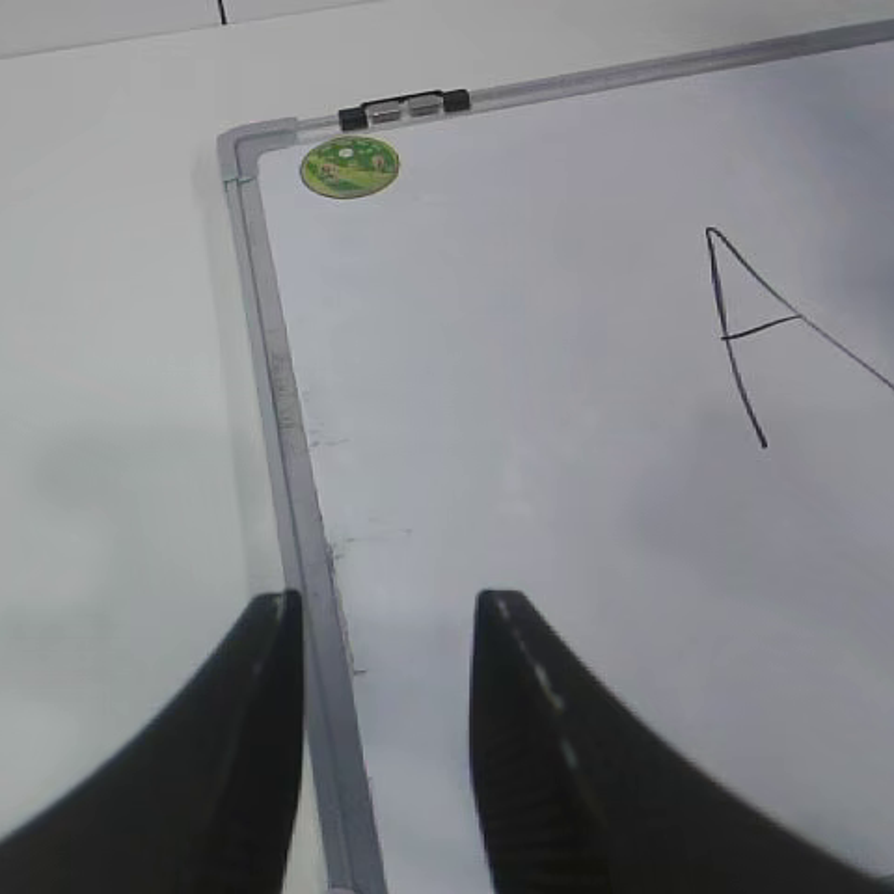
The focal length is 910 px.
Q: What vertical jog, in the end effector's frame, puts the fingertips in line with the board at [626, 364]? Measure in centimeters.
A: 4.6 cm down
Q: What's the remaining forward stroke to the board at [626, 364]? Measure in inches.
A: 11.1 in
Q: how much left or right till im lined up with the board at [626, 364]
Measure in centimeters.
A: 10.7 cm to the right
